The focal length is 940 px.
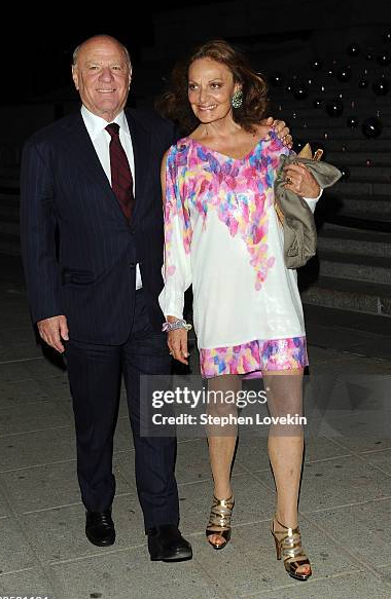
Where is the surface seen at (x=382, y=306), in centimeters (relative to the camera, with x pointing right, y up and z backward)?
(167, -6, -843)

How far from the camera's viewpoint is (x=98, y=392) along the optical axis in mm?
3961

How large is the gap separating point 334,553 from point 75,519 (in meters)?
1.24

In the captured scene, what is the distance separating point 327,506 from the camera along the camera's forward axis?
4.45 metres

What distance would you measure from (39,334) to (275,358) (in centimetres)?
101

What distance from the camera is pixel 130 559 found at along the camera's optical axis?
396 cm

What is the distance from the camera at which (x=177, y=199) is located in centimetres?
372

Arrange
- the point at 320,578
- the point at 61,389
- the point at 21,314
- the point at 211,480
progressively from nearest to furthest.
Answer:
the point at 320,578 → the point at 211,480 → the point at 61,389 → the point at 21,314

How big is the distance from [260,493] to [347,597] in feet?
3.64

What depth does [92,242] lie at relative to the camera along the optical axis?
377 centimetres

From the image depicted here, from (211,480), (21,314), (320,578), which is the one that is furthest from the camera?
(21,314)

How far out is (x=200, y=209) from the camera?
12.0 ft

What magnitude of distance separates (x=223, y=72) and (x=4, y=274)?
8.07 meters

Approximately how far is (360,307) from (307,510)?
4482 mm

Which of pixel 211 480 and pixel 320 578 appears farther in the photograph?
pixel 211 480

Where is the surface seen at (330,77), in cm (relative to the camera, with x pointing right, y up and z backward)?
(230, 379, -1606)

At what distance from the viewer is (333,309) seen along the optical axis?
8.87m

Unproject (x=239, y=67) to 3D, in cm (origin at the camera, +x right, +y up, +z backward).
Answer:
(17, 91, -369)

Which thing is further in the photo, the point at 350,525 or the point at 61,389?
the point at 61,389

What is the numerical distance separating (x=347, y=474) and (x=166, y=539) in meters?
1.31

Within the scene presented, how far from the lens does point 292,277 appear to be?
3771 mm

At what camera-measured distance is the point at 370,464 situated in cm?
496
